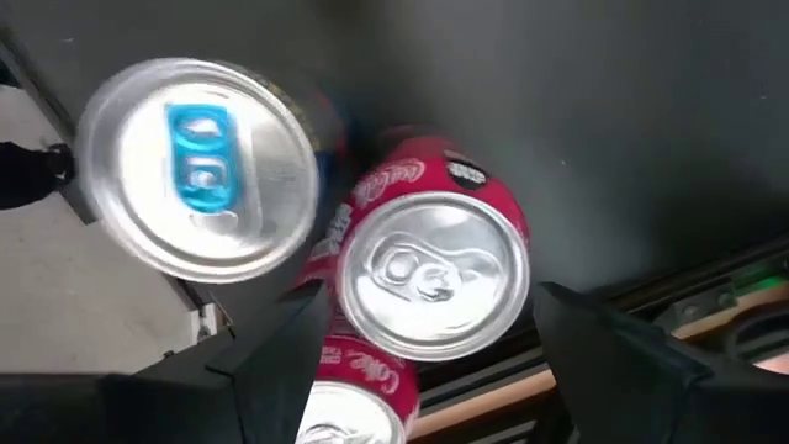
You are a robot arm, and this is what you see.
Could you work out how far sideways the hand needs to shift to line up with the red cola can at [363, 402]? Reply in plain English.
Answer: With respect to the gripper tips, the lateral displacement of the red cola can at [363, 402] is 2.1 cm to the left.
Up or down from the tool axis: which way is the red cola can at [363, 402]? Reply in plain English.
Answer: In the tool frame, the vertical direction toward the red cola can at [363, 402] is down.
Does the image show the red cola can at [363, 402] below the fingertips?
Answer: Yes.
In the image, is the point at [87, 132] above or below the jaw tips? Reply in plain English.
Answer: The point at [87, 132] appears above the jaw tips in the image.
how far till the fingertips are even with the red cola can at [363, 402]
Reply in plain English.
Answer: The axial distance from the jaws to the red cola can at [363, 402] is 0.9 cm.
